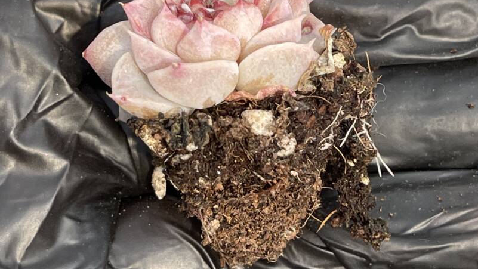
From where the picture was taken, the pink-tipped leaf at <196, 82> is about 8.1 inches away.
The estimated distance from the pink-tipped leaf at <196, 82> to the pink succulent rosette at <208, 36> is 0.4 inches.
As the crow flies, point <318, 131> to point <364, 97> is 0.6 inches.
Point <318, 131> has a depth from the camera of 8.9 inches.
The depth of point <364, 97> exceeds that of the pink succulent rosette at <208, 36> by 1.2 inches.
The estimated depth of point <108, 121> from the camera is 9.9 inches.
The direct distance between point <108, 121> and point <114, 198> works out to 0.9 inches.
